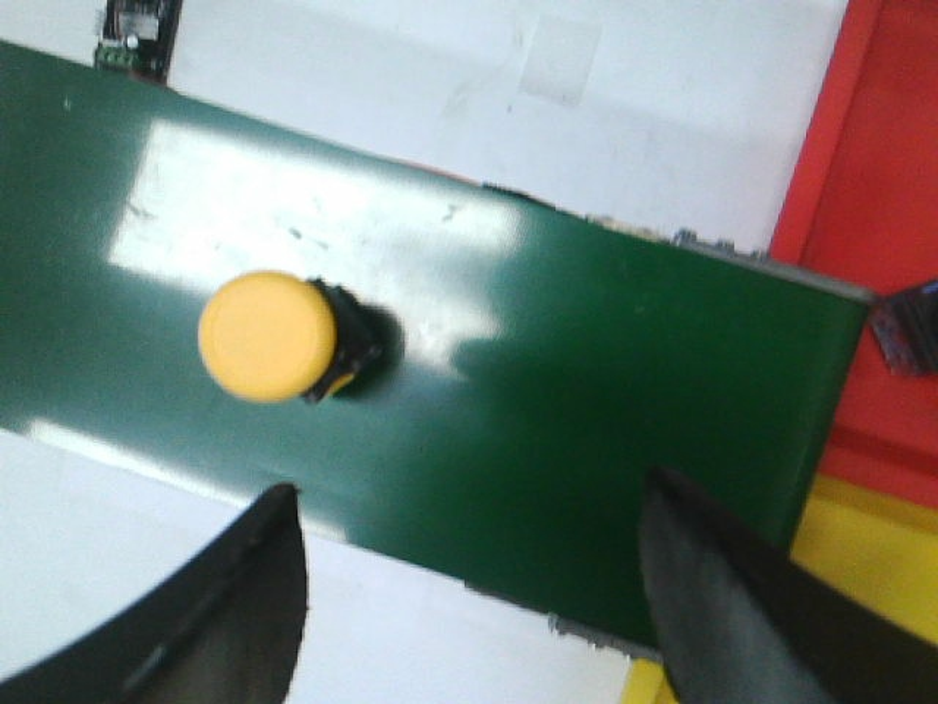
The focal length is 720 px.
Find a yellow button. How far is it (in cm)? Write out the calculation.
Pixel: (268, 323)
Edge pixels: (200, 336), (336, 336)
Size in the image = 336 - 200 = 136 px
True size ≈ 4.1 cm
Depth = focal length × true size / size in the image = 720 × 4.1 / 136 = 21.7 cm
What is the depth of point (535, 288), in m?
0.26
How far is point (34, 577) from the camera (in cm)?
34.1
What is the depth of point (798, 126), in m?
0.33
